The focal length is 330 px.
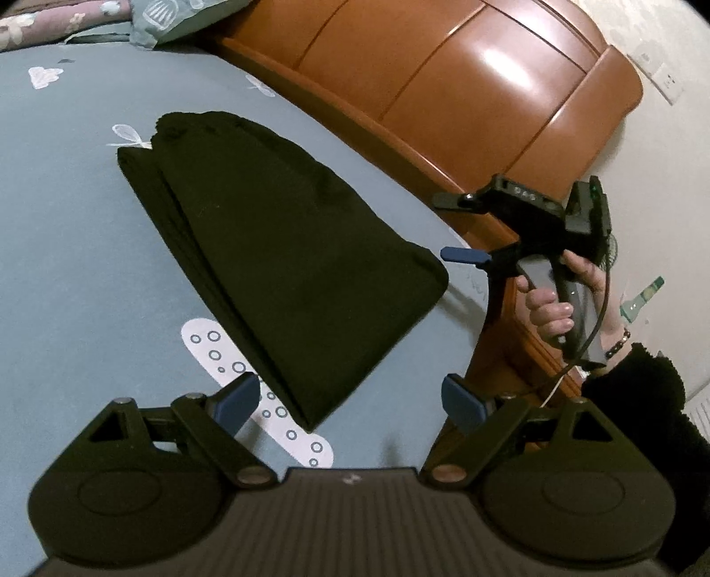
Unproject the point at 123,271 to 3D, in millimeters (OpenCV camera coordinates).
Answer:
(-158, -20, 189)

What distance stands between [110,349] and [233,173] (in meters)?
0.18

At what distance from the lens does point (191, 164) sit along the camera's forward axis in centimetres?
24.1

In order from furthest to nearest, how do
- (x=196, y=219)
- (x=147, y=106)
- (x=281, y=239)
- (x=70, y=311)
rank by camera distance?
(x=147, y=106), (x=281, y=239), (x=196, y=219), (x=70, y=311)

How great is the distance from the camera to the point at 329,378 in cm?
20.8

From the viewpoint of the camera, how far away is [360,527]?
0.05 meters

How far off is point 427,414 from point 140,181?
1.063ft

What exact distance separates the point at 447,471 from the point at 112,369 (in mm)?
179

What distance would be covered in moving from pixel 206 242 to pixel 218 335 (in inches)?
2.50

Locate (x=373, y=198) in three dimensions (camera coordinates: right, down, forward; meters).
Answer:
(0.033, -0.154, 0.485)

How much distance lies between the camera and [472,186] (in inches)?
21.30

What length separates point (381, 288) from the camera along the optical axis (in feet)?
0.96

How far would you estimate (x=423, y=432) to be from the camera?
248 mm

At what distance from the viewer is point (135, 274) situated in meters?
0.20

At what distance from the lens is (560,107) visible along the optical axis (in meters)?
0.44

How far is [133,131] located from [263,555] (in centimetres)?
42.3

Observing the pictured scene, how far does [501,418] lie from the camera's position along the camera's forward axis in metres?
0.08

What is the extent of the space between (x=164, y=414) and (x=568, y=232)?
11.36 inches

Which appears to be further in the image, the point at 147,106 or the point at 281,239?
the point at 147,106

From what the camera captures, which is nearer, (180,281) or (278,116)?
(180,281)

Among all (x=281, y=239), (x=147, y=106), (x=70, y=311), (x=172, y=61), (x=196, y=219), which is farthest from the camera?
(x=172, y=61)

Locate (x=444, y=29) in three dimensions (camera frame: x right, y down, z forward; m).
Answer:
(0.182, -0.530, 0.464)

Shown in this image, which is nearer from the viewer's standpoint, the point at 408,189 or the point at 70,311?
the point at 70,311
